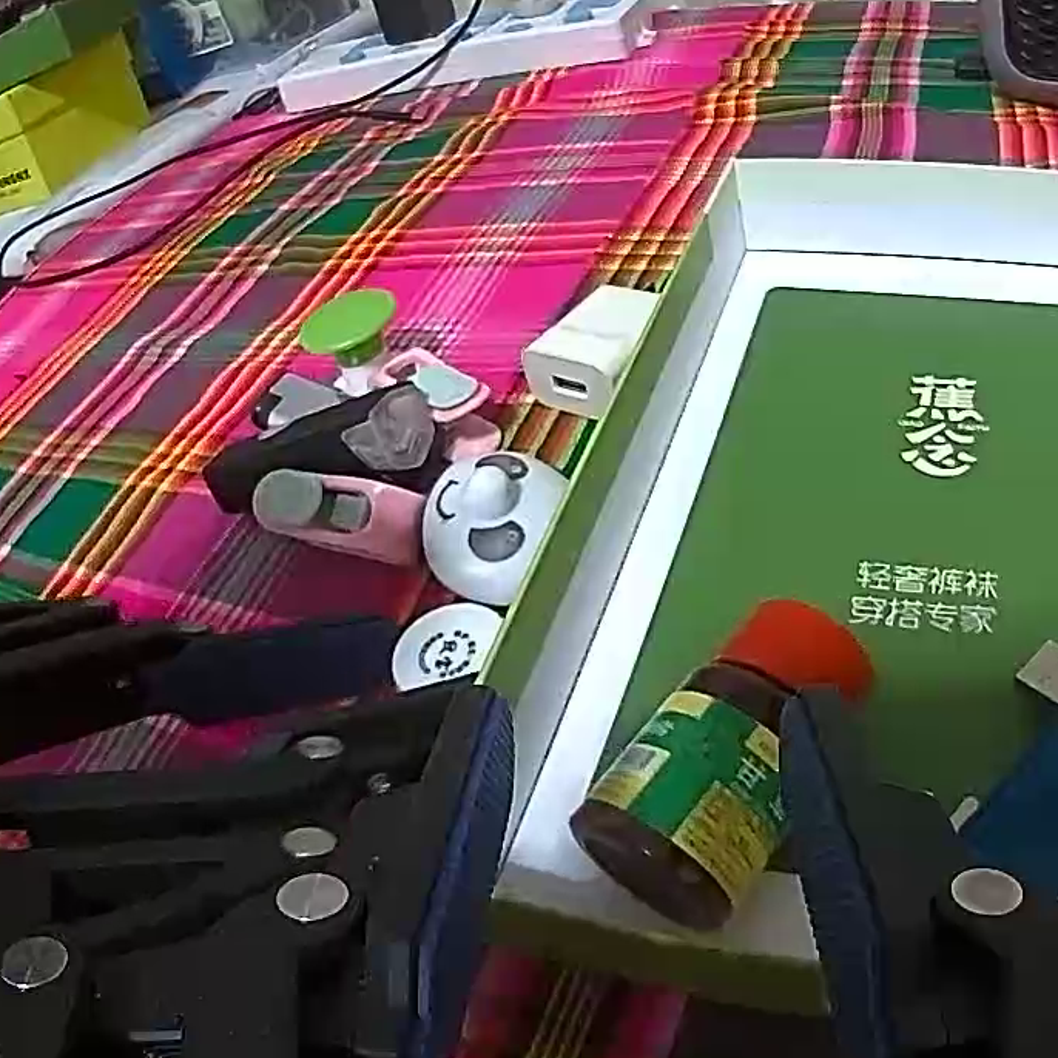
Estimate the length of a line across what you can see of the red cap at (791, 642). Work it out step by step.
Actual span ≈ 2.6 cm
Edges: (743, 622), (872, 677)
Span in pixels = √((872 - 743)² + (677 - 622)²) = 140 px
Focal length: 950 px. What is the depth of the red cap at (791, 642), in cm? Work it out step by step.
Distance = focal length · actual span / span in pixels = 950 · 2.6 / 140 = 17.6 cm
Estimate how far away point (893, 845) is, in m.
0.086
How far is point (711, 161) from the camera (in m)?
0.392
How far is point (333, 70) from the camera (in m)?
0.570
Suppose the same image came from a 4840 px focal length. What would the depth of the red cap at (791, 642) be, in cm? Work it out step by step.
Distance = focal length · actual span / span in pixels = 4840 · 2.6 / 140 = 89.9 cm
